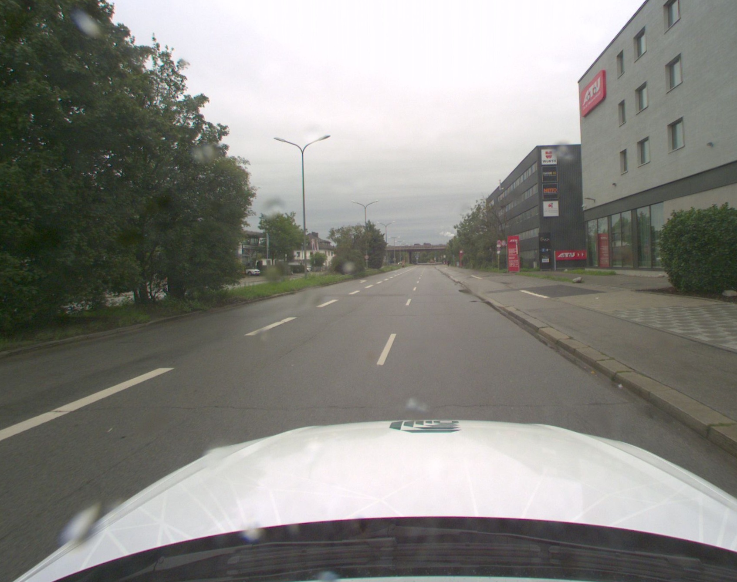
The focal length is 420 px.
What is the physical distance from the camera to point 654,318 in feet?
27.6

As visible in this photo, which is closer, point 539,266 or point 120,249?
point 120,249

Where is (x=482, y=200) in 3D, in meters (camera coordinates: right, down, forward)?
(15.05, -11.66, 52.69)

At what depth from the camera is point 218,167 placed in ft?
46.6

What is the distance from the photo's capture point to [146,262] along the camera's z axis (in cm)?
1280

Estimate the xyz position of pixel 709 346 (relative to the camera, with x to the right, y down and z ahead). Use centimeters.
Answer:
(521, 84, 591)

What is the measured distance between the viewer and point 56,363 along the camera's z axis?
7462mm

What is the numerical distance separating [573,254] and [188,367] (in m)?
39.8

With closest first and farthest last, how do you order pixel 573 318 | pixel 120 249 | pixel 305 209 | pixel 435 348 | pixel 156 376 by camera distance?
pixel 156 376 < pixel 435 348 < pixel 573 318 < pixel 120 249 < pixel 305 209

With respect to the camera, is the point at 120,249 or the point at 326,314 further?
the point at 326,314

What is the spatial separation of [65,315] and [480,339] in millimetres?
9652

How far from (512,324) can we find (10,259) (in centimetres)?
983

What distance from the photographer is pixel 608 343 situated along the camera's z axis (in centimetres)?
654

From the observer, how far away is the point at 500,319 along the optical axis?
10796 millimetres

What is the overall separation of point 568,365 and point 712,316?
4.59 meters

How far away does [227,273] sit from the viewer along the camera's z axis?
1613cm

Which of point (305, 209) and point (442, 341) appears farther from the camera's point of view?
point (305, 209)

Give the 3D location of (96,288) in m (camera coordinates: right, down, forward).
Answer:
(-6.02, -0.10, 10.40)

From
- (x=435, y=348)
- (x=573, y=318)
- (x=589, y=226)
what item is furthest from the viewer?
(x=589, y=226)

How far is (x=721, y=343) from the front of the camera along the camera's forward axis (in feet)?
19.2

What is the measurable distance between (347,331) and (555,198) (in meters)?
36.2

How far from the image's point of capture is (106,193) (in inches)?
400

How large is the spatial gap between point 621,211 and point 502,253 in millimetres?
17874
